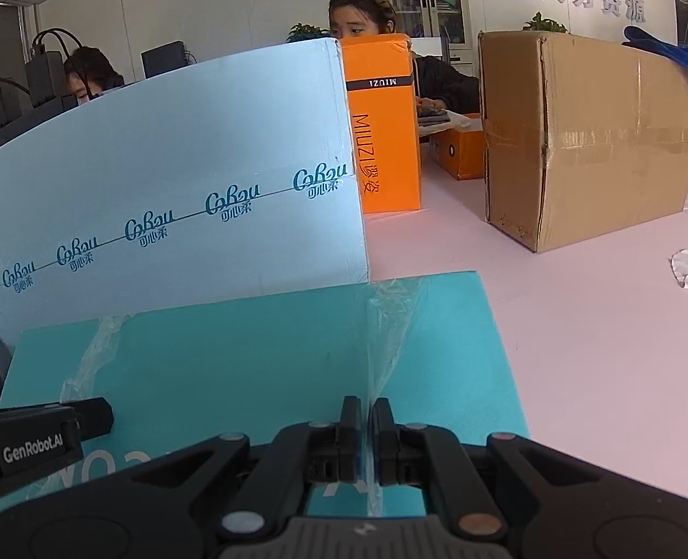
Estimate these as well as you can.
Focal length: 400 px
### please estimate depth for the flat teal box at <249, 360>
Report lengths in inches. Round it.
7 in

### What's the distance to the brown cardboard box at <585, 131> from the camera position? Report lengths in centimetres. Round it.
40 cm

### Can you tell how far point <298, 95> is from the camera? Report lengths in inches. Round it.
13 in

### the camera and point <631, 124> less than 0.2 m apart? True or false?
false

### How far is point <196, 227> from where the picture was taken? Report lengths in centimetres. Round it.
37 cm

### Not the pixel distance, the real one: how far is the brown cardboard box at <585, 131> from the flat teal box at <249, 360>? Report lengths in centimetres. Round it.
45 cm

